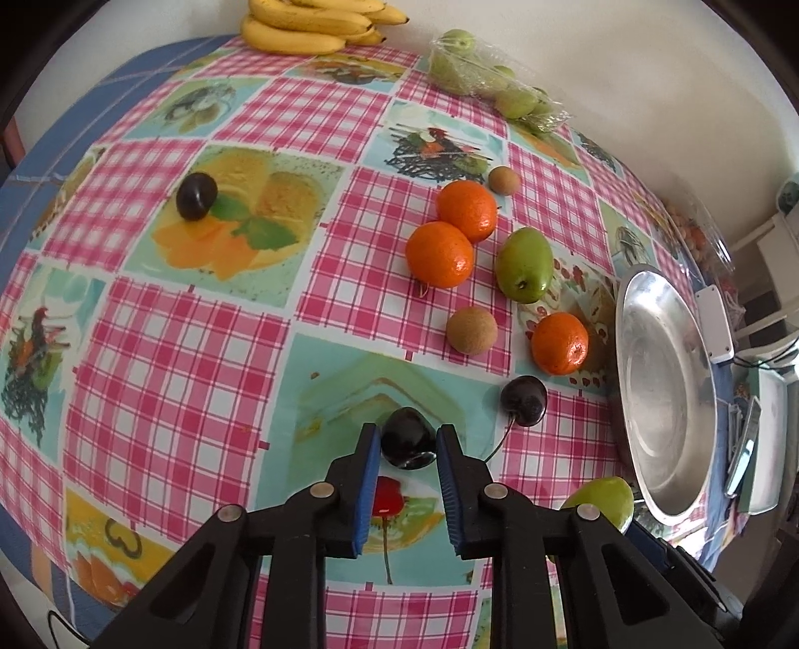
> Tell me if the brown kiwi-like fruit at <473, 332> would slide into a 55mm opening without touching the sides.
Yes.
> Which sits in front relative to the camera, the steel bowl or the brown kiwi-like fruit at <473, 332>?
brown kiwi-like fruit
> What depth would a depth sensor at the camera report for the green mango-shaped fruit at <611, 494> in millimeters? Digits only.
113
> What's the range from the camera to the dark cherry at <406, 436> in millimeters? Digits only.
126
